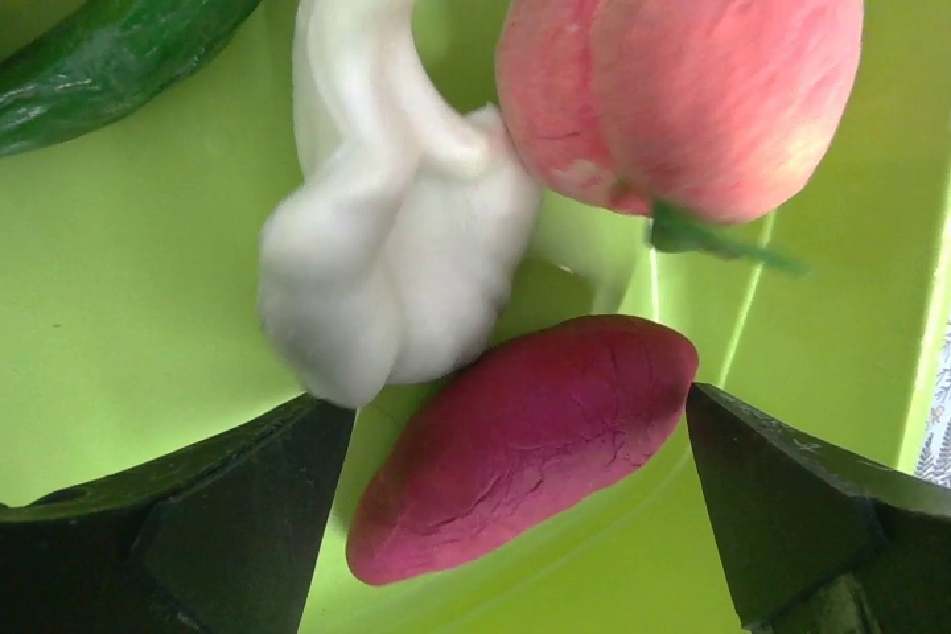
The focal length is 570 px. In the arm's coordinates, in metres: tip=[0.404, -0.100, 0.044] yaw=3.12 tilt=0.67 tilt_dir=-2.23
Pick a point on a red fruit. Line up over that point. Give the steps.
Red fruit: pixel (552, 419)
Going straight down, the gripper lands at: (517, 394)
Gap right in the image ≈ 0.000 m
Gap up in the image ≈ 0.002 m
Image right, in the arm's axes = (cos(yaw), sin(yaw)) = (cos(3.12), sin(3.12)) = (-1.000, 0.022)
Image up, in the arm's axes = (-sin(yaw), cos(yaw)) = (-0.022, -1.000)
Move = gap right · image right + gap up · image up = 0.000 · (-1.000, 0.022) + 0.002 · (-0.022, -1.000) = (0.000, -0.002) m
Goal = tip + move = (0.404, -0.100) + (0.000, -0.002) = (0.404, -0.102) m
Length of the move = √(0.000² + (-0.002)²) = 0.002 m
Lined up to begin with (within 0.02 m)? 0.002 < 0.02, so yes
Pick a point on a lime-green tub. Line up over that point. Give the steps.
Lime-green tub: pixel (120, 363)
Going straight down, the gripper lands at: (517, 394)
Gap right in the image ≈ -0.090 m
Gap up in the image ≈ 0.013 m
Image right, in the arm's axes = (cos(yaw), sin(yaw)) = (cos(3.12), sin(3.12)) = (-1.000, 0.022)
Image up, in the arm's axes = (-sin(yaw), cos(yaw)) = (-0.022, -1.000)
Move = gap right · image right + gap up · image up = -0.090 · (-1.000, 0.022) + 0.013 · (-0.022, -1.000) = (0.090, -0.015) m
Goal = tip + move = (0.404, -0.100) + (0.090, -0.015) = (0.494, -0.115) m
Length of the move = √(0.090² + (-0.015)²) = 0.091 m
Lined up to begin with (within 0.02 m)? 0.091 ≥ 0.02, so no
